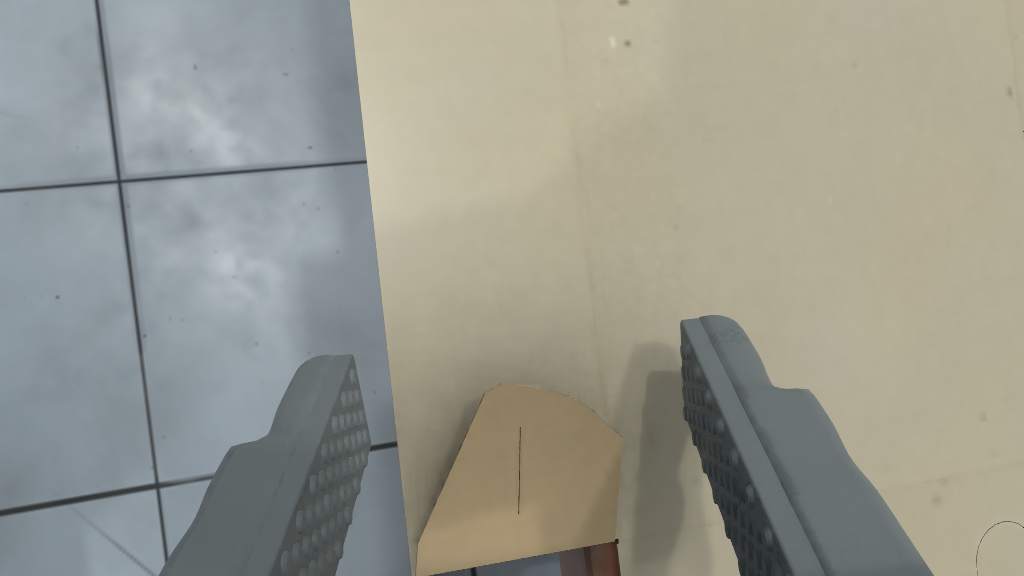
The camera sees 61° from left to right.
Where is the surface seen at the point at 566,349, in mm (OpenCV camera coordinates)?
(11, 12, 177)

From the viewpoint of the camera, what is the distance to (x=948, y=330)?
0.20 m

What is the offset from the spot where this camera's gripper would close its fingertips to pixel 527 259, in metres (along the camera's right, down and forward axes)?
(0.001, -0.024, 0.013)

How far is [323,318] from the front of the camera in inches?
29.64

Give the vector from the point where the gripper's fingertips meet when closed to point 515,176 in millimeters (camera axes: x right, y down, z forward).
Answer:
(-1, -40, 14)

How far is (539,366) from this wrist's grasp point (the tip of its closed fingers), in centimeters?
1.3

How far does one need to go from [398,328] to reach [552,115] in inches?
2.12

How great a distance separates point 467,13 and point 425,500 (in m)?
0.10

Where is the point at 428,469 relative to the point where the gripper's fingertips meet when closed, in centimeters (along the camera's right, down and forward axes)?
(-1.8, 1.7, 0.6)

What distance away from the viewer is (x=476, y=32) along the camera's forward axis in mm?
176

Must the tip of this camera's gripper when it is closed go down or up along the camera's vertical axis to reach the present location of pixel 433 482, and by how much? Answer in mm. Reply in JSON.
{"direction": "down", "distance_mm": 20}

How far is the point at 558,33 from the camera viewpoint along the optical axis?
0.592 ft

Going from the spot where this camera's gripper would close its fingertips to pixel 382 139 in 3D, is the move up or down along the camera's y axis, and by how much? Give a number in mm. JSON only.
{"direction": "up", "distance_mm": 47}

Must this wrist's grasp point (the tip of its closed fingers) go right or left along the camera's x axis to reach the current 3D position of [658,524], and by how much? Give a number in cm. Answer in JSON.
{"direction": "right", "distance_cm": 2.9}

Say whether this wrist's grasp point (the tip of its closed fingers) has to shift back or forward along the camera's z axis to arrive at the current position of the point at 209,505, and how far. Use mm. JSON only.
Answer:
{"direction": "back", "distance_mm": 44}

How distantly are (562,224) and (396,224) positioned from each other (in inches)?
1.33

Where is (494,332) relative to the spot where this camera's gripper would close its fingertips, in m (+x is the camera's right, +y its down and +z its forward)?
(-0.005, -0.009, 0.011)

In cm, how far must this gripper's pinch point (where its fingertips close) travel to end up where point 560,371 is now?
1.6

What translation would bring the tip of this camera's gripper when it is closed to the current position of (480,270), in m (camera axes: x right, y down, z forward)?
(-0.008, -0.021, 0.011)

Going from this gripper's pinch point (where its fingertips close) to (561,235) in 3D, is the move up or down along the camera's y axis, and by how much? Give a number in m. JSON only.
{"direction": "up", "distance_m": 0.028}
